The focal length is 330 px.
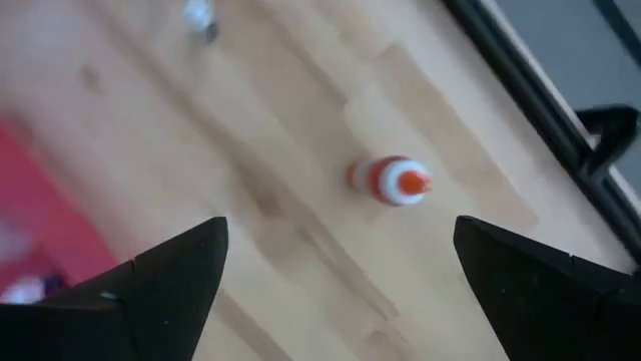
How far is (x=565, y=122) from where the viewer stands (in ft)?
1.03

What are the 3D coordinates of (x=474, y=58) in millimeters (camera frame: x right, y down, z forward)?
(149, -118, 311)

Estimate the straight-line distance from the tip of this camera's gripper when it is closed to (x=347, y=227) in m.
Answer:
0.19

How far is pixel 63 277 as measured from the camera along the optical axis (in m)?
0.27

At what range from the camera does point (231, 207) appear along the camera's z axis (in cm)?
28.6

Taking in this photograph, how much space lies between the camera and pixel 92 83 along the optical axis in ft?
0.87

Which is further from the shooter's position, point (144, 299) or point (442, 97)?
point (442, 97)

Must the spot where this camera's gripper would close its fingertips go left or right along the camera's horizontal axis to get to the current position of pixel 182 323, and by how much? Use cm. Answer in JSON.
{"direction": "left", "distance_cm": 4.3}

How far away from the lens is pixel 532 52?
31.5 centimetres

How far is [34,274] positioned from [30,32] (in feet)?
0.64

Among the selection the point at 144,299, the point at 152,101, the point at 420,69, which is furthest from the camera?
the point at 420,69

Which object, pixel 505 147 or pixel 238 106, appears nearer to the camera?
pixel 238 106

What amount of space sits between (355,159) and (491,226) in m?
0.21

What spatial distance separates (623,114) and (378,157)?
0.23m

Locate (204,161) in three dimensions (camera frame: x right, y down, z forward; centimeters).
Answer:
(-9.9, -1.7, 28.1)

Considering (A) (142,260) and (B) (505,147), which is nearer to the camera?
(A) (142,260)

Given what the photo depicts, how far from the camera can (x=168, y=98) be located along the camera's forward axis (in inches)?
10.83

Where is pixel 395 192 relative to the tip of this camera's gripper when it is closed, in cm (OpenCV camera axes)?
(3.7, -1.2, 9.9)

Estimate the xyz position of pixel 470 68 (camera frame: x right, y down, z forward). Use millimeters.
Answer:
(145, -108, 311)

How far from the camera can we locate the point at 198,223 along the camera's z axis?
282mm

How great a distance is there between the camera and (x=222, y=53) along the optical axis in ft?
0.92

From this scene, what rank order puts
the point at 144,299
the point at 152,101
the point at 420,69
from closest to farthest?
the point at 144,299, the point at 152,101, the point at 420,69

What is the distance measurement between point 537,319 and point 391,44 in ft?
0.91

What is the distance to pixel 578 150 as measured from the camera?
31.6cm

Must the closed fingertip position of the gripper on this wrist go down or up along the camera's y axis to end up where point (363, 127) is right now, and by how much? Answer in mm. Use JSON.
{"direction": "up", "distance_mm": 68}

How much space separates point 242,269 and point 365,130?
6.56 inches

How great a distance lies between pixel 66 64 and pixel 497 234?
328mm
